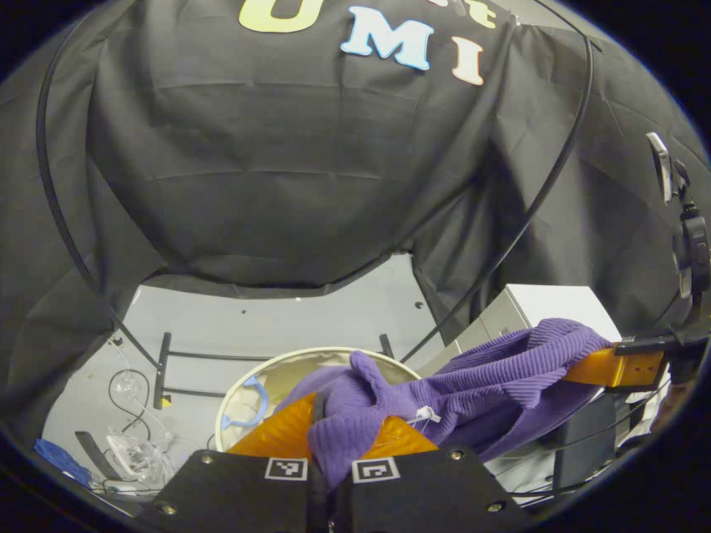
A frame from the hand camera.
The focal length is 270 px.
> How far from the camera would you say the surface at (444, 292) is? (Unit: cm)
roughly 127.3 cm
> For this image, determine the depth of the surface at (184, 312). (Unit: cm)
roughly 79.7 cm
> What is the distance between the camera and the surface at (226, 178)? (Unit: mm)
roughly 757 mm
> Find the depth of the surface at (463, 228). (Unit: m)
roughly 1.260 m
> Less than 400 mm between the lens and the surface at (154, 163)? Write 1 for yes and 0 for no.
0
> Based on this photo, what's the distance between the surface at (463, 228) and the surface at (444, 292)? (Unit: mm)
roughly 377 mm
